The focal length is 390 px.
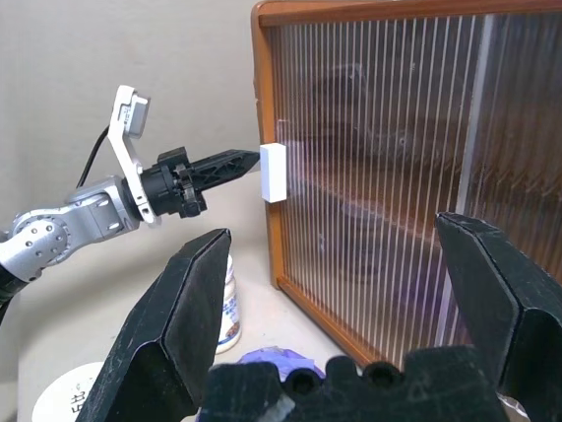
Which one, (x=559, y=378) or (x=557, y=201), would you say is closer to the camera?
(x=559, y=378)

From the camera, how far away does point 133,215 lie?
1.125 feet

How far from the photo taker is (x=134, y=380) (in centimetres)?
6.4

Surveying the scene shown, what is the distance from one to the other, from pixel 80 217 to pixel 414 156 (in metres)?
0.27

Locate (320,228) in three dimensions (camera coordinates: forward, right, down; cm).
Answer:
(33.1, 3.4, 1.5)

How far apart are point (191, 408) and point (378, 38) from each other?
220mm

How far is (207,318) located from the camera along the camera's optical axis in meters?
0.09

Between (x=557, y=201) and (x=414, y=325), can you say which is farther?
(x=414, y=325)

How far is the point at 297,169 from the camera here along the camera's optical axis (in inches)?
13.31

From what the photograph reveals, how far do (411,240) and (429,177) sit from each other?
0.141ft

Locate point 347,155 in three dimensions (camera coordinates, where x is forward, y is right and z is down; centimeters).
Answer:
(28.0, 4.9, -4.0)

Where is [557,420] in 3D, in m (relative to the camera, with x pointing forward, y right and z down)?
(0.061, 0.044, 0.033)

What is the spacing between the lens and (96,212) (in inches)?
12.86

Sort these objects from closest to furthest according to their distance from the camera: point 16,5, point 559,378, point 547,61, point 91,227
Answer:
1. point 559,378
2. point 547,61
3. point 91,227
4. point 16,5

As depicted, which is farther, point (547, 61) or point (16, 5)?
point (16, 5)

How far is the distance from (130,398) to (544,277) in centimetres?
7.6

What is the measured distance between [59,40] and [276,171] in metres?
0.51

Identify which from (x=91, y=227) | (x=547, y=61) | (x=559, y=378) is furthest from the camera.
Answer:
(x=91, y=227)

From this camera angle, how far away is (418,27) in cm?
20.1

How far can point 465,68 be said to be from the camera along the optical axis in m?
0.19

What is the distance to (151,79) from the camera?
700mm

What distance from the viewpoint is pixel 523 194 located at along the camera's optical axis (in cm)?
18.2
